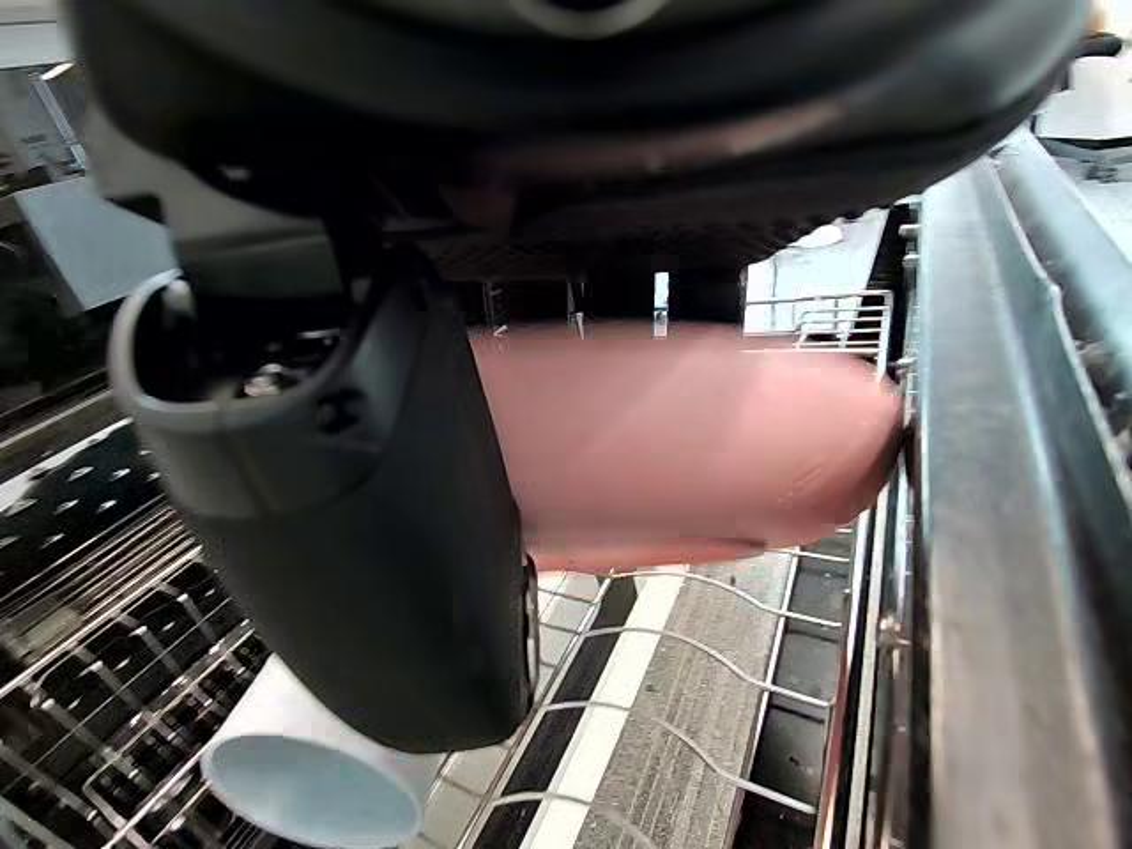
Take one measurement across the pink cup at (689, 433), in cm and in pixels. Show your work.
Real span ≈ 3.9 cm
Edge pixels: (686, 333), (693, 563)
Span in pixels = √((693 - 686)² + (563 - 333)²) = 230 px
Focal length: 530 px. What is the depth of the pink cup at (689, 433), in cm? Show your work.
Distance = focal length · real span / span in pixels = 530 · 3.9 / 230 = 9.0 cm
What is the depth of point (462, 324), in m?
0.06
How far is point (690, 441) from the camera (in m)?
0.08
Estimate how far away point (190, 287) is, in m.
0.05
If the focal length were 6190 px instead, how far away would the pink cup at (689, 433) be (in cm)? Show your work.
Distance = focal length · real span / span in pixels = 6190 · 3.9 / 230 = 105.0 cm
